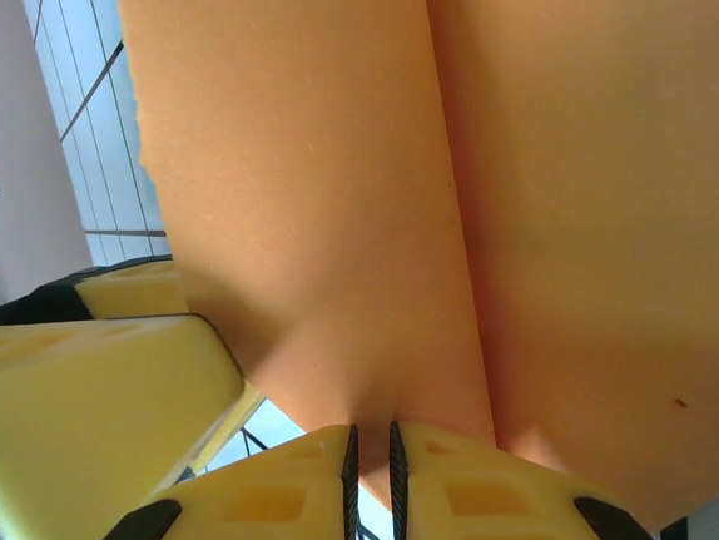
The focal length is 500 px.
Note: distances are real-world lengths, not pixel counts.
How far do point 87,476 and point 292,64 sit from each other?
0.070 metres

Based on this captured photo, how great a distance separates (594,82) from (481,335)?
0.167ft

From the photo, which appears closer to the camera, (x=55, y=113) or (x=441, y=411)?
(x=441, y=411)

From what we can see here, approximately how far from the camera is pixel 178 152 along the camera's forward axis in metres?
0.092

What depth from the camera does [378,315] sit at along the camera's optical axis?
89 mm

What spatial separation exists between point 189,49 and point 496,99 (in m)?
0.054

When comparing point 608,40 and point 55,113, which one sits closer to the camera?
point 608,40

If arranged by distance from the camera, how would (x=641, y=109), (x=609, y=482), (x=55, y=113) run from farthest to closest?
(x=55, y=113) → (x=609, y=482) → (x=641, y=109)

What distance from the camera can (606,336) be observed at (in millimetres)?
78

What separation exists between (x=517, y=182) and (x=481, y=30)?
0.025 meters

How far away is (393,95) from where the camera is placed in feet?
0.272

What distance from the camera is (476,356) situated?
9.6cm

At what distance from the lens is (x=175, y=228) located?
99mm

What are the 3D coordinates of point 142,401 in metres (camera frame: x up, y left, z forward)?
(-0.021, 0.034, 0.078)

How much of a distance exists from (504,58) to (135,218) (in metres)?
0.304

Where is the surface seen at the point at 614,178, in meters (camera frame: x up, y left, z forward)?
(0.013, -0.036, 0.070)

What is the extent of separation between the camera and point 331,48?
3.16 inches

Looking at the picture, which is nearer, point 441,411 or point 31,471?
point 31,471

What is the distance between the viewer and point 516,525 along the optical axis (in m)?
0.058

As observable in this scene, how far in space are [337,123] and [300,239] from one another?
2.1 cm

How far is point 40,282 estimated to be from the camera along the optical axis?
2.056 ft

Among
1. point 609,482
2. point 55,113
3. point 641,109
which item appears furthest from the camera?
point 55,113

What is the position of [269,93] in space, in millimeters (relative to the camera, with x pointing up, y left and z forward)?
(30, 15, 84)
